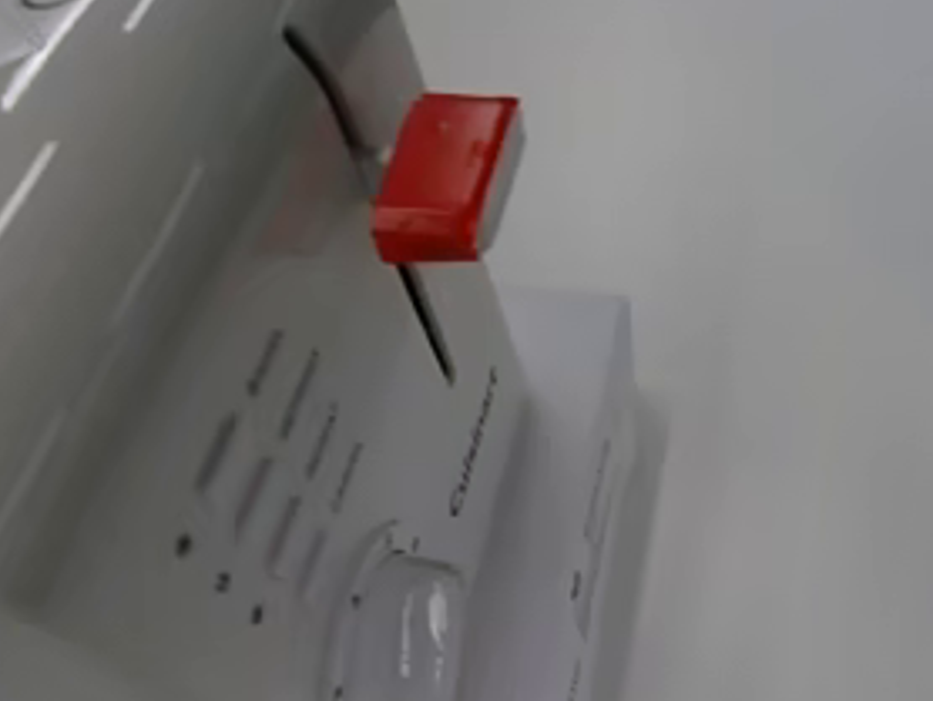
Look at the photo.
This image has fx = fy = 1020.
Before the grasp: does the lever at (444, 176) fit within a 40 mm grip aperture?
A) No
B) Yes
B)
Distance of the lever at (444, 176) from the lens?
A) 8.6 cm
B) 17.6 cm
B)
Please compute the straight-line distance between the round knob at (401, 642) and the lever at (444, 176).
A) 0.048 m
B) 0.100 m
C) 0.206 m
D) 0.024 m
B)
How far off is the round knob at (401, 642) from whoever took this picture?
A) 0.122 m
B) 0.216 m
B)
